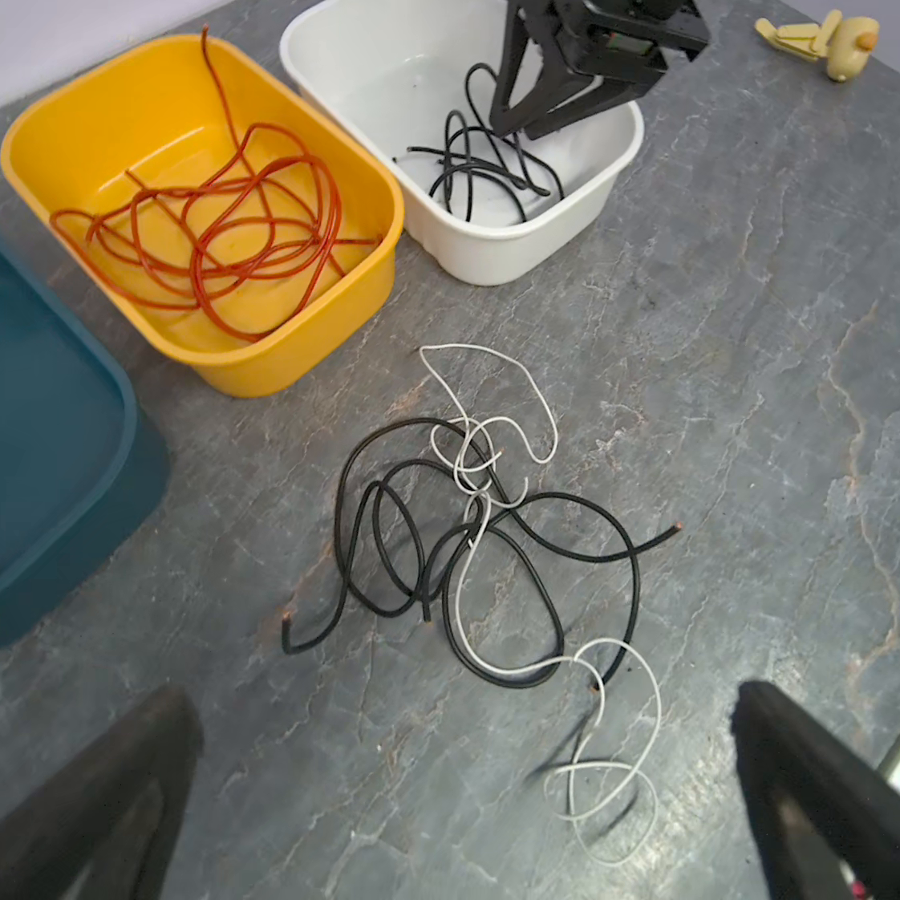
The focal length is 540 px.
[request] If this photo were mirrored side-to-side, on which side of centre would the yellow bin at (134,119) be: left or right?
[reply] right
[request] Suppose the yellow bin at (134,119) gets flicked horizontally so it leaves the picture as soon as possible. Does it go left or right?
[reply] left
